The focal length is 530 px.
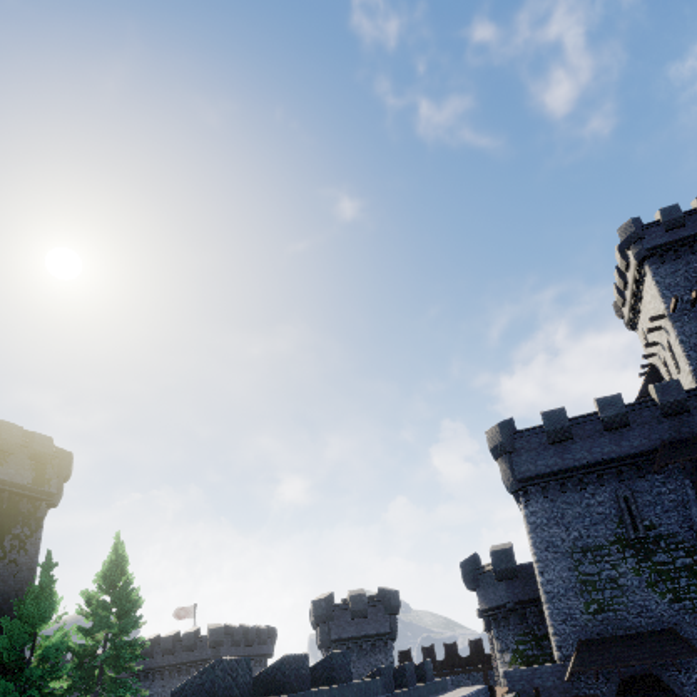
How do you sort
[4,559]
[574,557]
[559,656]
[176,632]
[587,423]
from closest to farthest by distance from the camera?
[559,656] < [574,557] < [587,423] < [4,559] < [176,632]

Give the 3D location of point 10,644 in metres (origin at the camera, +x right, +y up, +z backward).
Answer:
(-16.83, -15.07, -26.88)

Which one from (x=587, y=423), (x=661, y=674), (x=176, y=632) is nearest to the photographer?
(x=661, y=674)

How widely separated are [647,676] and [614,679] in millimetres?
1724

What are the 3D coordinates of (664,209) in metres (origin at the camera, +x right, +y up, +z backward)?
(22.78, 9.67, -37.88)

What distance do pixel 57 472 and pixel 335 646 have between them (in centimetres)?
2339

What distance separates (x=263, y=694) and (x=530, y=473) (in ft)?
63.2

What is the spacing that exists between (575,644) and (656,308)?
24.8 m

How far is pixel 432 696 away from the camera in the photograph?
2229 cm

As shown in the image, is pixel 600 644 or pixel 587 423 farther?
pixel 587 423

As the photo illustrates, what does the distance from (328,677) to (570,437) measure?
18.5 metres

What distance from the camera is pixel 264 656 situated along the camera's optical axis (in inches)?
2234

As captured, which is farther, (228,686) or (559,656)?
(559,656)

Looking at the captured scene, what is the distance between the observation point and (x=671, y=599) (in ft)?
74.9

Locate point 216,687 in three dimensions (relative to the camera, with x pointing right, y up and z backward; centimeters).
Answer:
(-284, -741, -1103)

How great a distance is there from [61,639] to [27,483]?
42.1ft

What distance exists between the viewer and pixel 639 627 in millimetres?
22775

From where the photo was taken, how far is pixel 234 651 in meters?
52.4

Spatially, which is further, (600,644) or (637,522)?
(637,522)

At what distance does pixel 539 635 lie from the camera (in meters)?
28.4

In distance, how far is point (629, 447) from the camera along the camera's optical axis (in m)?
26.6

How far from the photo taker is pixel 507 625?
97.1 ft

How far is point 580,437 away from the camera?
1096 inches
